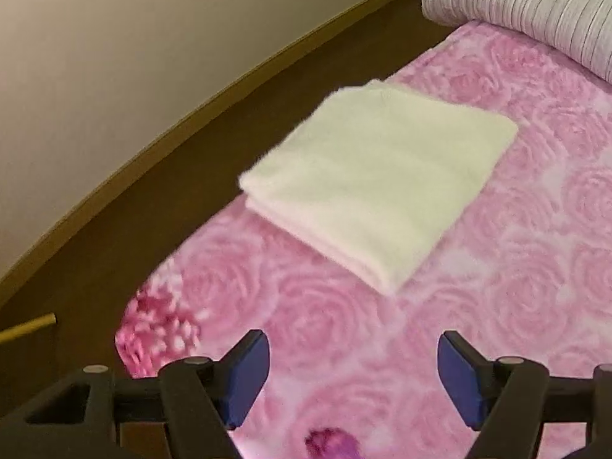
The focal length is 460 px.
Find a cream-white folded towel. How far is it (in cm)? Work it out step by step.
Pixel: (381, 180)
Opposite edges: (308, 117), (460, 216)
Size in pixels = sqrt((460 - 308)^2 + (216 - 117)^2) = 181 px
True size ≈ 22.9 cm
Depth = focal length * true size / size in pixels = 460 * 22.9 / 181 = 58.2 cm
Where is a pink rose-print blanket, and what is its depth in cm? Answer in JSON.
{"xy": [579, 217], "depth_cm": 55.8}
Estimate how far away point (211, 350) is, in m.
0.459
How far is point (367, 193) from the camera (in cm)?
52.0
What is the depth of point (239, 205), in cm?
56.0
